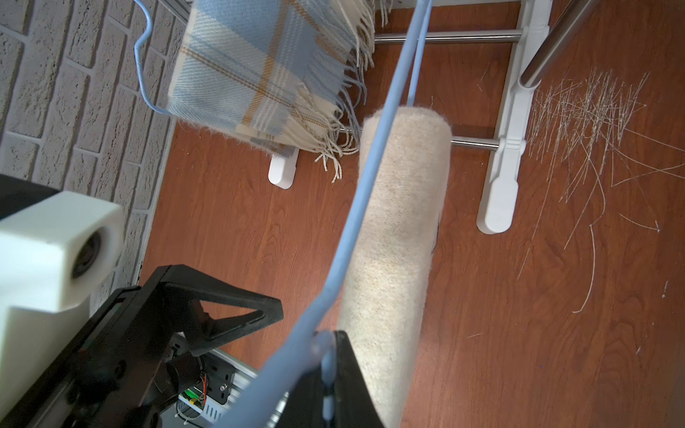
The real-world distance between the scarf near [246, 68] and the spot at [488, 205] is approximately thirty-five centimetres.
Looking through the camera, the scarf near [246, 68] is about twenty-six centimetres away.
Measured from the camera, the spot at [202, 49] is twenty-two centimetres away.
The actual distance between the spot at [329, 40] and the spot at [500, 120] is close to twenty-eight centimetres.
